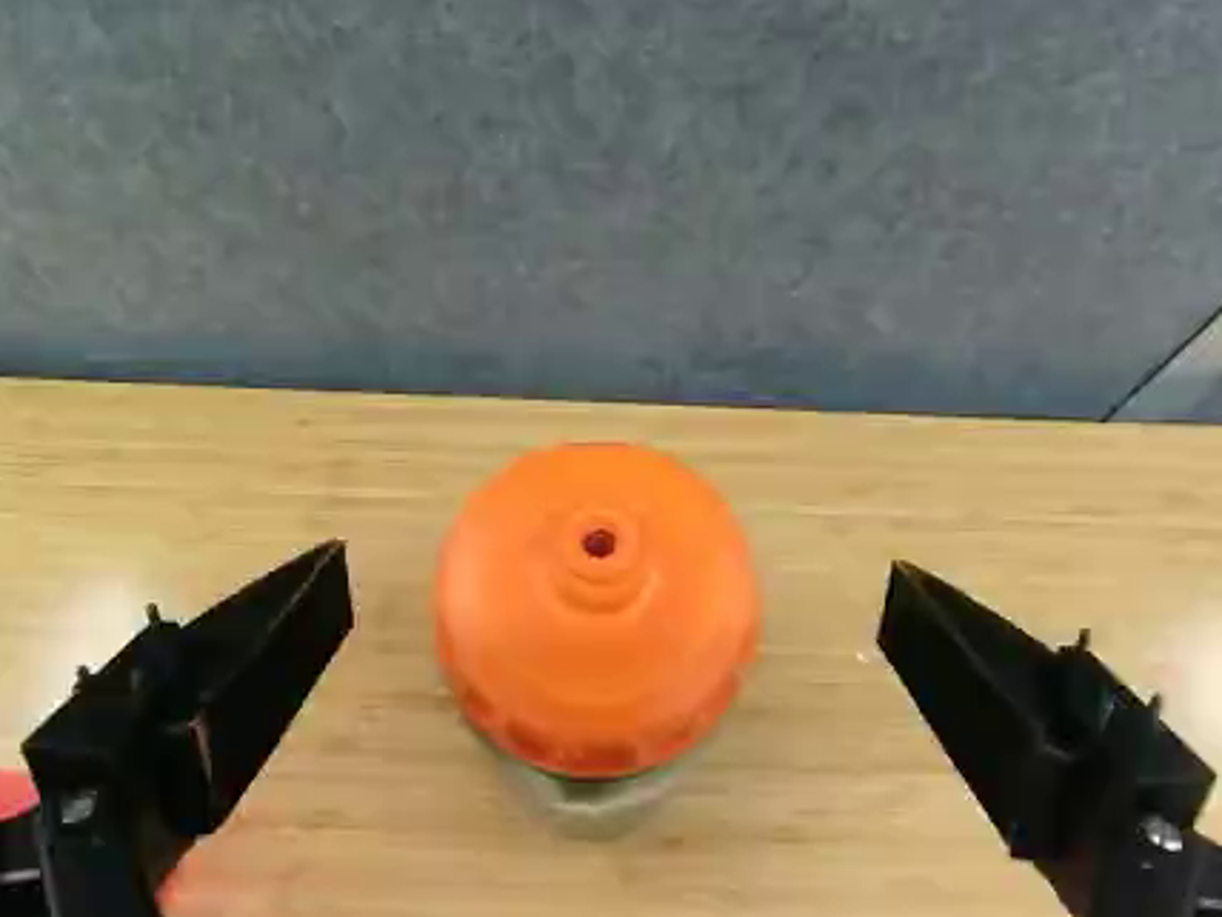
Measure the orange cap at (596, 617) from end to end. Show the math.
Physical size ≈ 6.8 cm
Endpoints: (596, 444), (596, 784)
Apparent size = 784 - 444 = 340 px
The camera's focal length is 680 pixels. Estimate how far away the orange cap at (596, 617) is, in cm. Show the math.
Depth = focal length · physical size / apparent size = 680 · 6.8 / 340 = 13.6 cm
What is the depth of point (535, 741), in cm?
12.7
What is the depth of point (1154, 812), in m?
0.106
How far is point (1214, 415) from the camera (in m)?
0.448
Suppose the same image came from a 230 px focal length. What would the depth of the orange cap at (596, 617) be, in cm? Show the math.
Depth = focal length · physical size / apparent size = 230 · 6.8 / 340 = 4.6 cm
